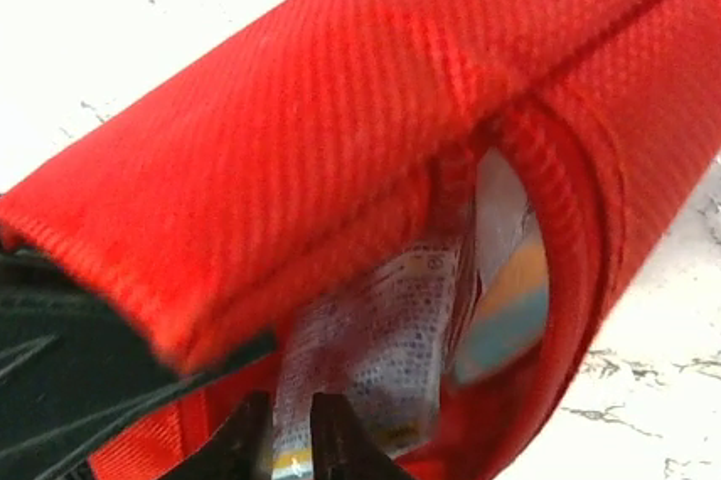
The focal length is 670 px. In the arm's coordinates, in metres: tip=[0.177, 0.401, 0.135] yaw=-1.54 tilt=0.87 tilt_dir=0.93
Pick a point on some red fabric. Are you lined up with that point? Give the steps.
Red fabric: pixel (602, 46)
Spot straight below the gripper: (297, 402)
Gap right in the picture ≈ 0.057 m
Gap up in the picture ≈ 0.074 m
Picture right, in the arm's axes = (cos(yaw), sin(yaw)) = (cos(-1.54), sin(-1.54)) = (0.031, -1.000)
Picture up, in the arm's axes = (-sin(yaw), cos(yaw)) = (1.000, 0.031)
Move = gap right × picture right + gap up × picture up = 0.057 × (0.031, -1.000) + 0.074 × (1.000, 0.031) = (0.076, -0.055) m
New position = tip + move = (0.177, 0.401) + (0.076, -0.055) = (0.253, 0.346) m
Length of the move = √(0.076² + (-0.055)²) = 0.094 m
Lined up (within 0.02 m)? 0.094 ≥ 0.02, so no
